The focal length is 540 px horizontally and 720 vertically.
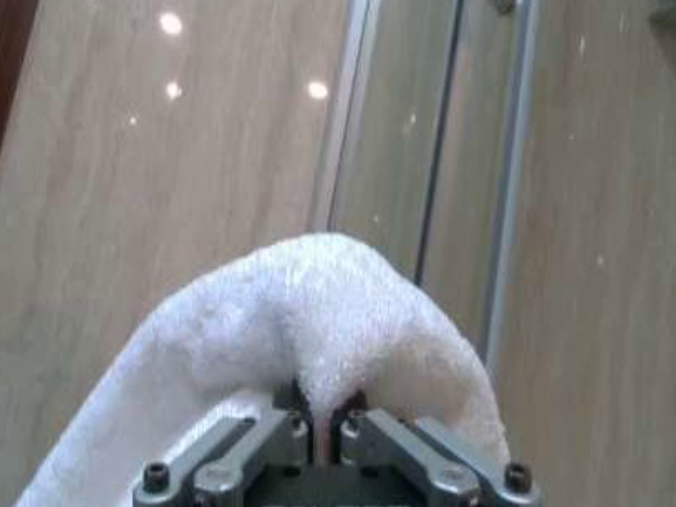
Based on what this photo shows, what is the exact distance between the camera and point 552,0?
1.151 metres

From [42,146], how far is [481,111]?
26.64 inches

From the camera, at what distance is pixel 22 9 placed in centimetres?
80.9

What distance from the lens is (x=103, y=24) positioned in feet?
2.845

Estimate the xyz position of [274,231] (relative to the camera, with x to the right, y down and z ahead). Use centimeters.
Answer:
(-11.4, -3.2, 94.0)

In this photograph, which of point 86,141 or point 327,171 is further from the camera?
point 327,171

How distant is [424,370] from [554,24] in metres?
1.111

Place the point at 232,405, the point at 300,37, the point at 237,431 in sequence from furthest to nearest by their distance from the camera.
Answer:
the point at 300,37 → the point at 232,405 → the point at 237,431

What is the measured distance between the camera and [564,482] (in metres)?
1.103

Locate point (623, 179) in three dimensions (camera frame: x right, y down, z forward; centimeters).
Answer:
(61.7, -12.3, 121.6)

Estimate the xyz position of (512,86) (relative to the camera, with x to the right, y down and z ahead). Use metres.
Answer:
(0.174, -0.127, 0.549)

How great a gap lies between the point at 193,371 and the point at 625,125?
4.073 feet

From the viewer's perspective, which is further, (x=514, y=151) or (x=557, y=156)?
(x=557, y=156)

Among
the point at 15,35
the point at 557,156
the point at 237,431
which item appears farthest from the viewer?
the point at 557,156

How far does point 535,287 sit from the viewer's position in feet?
3.672

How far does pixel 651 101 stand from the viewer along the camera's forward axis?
126.0 centimetres

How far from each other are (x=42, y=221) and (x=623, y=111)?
1.193 m

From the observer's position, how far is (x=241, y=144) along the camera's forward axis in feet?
3.060

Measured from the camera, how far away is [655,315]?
121.3 centimetres

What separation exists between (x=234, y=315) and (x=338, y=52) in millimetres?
835

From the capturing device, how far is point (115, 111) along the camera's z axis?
865 millimetres

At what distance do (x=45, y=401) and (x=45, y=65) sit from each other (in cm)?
40.8
